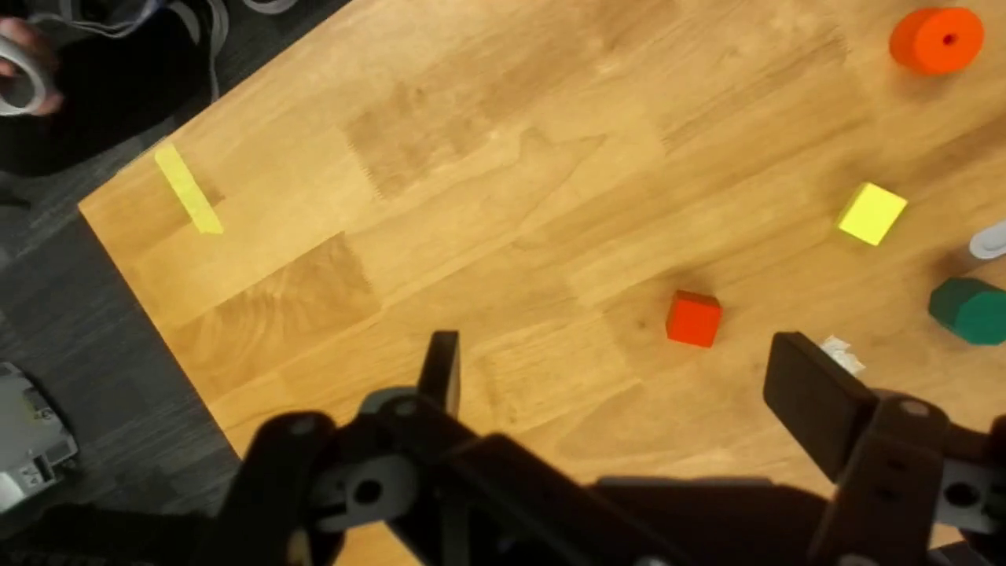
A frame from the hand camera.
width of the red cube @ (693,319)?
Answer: 3.7 cm
